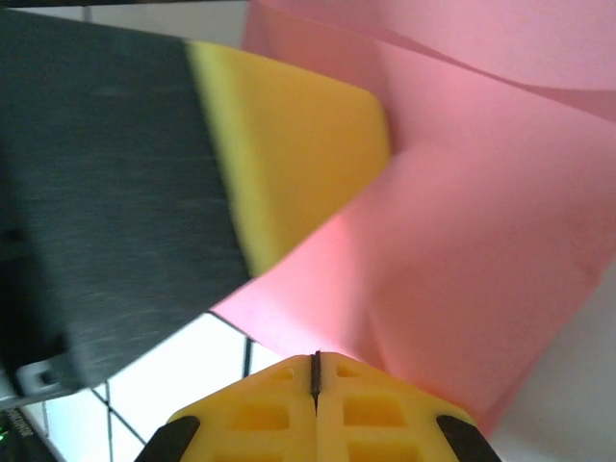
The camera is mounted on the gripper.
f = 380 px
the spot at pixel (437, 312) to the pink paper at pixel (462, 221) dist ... 2 cm
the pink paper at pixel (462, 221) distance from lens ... 8 cm
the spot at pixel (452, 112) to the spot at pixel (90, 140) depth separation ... 2 cm
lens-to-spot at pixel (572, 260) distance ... 7 cm
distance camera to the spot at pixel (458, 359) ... 9 cm
